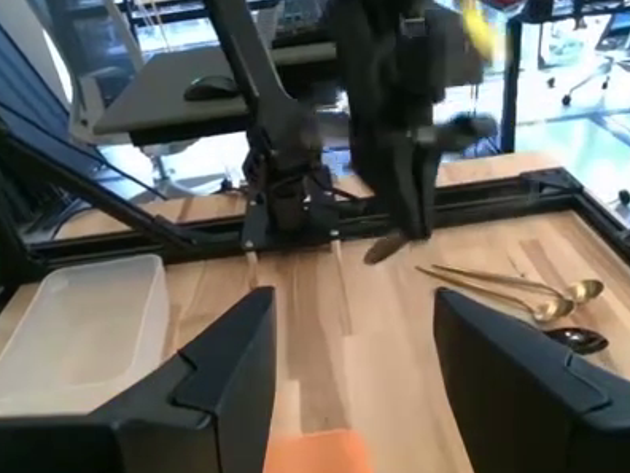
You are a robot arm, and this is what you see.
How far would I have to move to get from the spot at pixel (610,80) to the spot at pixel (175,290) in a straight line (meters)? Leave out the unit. 3.480
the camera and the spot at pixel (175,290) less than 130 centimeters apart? Yes
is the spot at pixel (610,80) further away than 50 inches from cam Yes
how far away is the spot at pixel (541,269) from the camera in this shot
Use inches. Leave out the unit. 22.3
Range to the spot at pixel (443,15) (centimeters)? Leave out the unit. 33.7
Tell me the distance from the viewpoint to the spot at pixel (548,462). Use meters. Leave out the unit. 0.066
